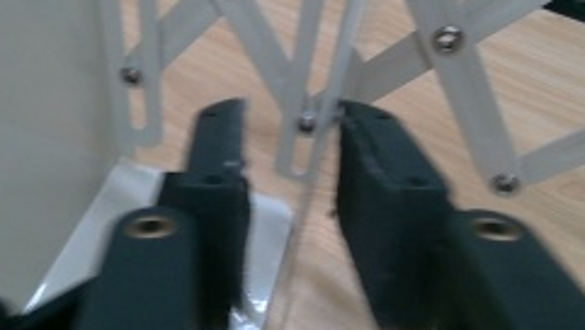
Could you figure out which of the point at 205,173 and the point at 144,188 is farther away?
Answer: the point at 144,188
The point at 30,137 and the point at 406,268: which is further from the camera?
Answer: the point at 30,137
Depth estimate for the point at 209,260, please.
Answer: about 7.5 centimetres
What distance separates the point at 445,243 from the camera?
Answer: about 7.4 centimetres
